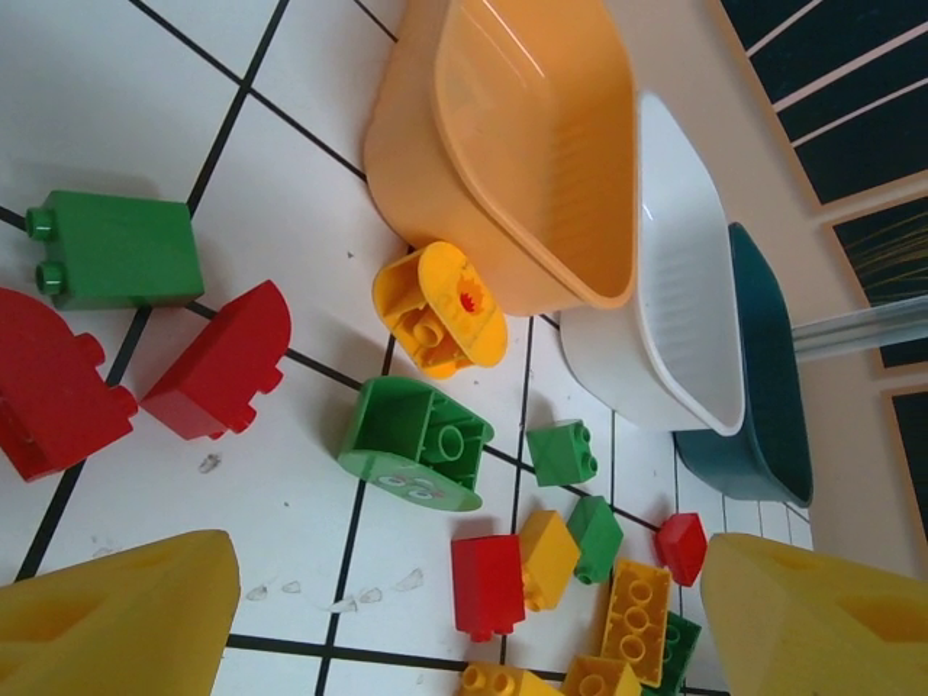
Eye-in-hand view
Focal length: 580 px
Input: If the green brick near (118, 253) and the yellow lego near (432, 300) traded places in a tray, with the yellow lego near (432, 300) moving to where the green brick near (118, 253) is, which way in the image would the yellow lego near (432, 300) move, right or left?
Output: left
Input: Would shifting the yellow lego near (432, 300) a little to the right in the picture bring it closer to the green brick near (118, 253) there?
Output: no
